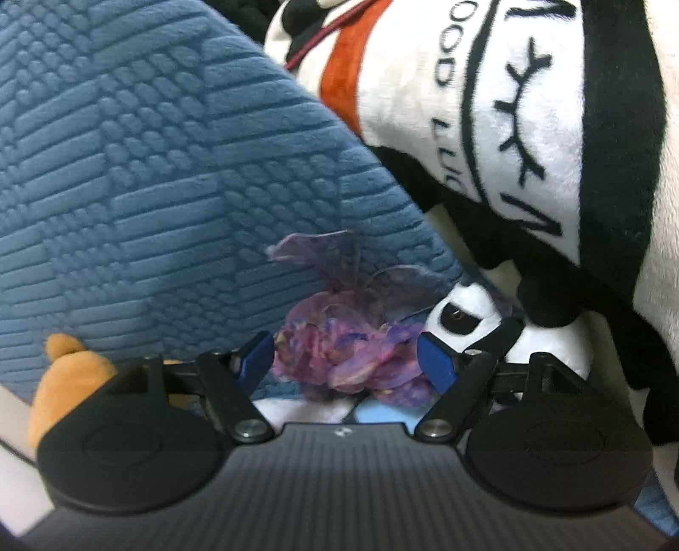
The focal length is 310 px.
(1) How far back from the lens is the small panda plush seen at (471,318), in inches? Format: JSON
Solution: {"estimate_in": 6.2}
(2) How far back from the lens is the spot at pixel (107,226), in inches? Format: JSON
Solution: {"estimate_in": 5.1}
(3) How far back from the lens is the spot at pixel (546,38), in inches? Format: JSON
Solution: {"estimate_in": 2.7}
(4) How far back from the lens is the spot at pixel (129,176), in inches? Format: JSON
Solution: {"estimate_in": 4.8}
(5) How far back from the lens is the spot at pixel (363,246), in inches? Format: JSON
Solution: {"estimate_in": 6.7}
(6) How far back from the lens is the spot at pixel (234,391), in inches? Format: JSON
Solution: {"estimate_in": 2.7}
